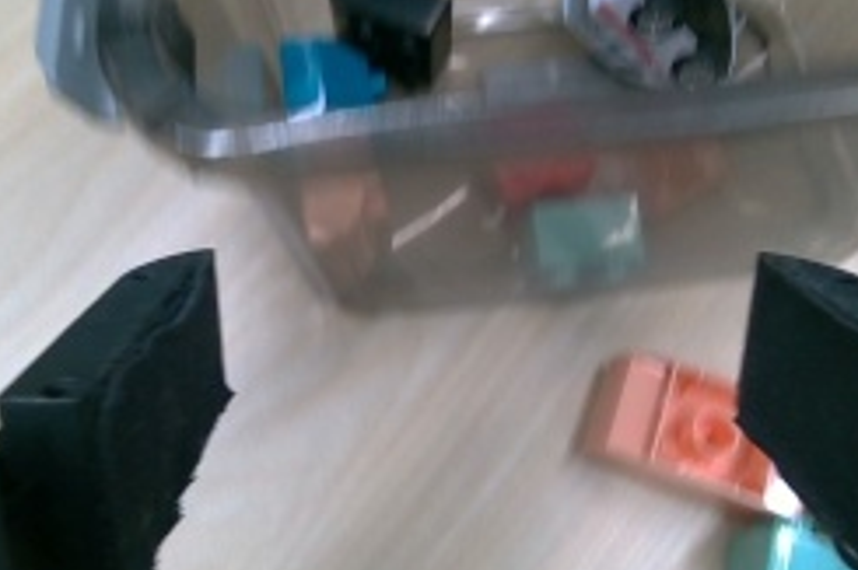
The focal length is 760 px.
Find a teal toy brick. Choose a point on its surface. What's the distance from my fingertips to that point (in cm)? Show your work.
Where the fingertips would meet: at (480, 313), depth: about 11.4 cm
Teal toy brick: at (583, 229), depth: about 19.6 cm
Forward = object depth - fingertip depth = 19.6 - 11.4 = 8.2 cm
Right of the fingertips: about 3.3 cm
Down from the fingertips: about -1.6 cm
Distance = sqrt(forward^2 + right^2 + down^2) = sqrt(8.2^2 + 3.3^2 + (-1.6)^2) = 9.0 cm
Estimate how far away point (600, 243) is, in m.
0.21
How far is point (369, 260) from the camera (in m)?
0.21
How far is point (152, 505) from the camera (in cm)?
7.7
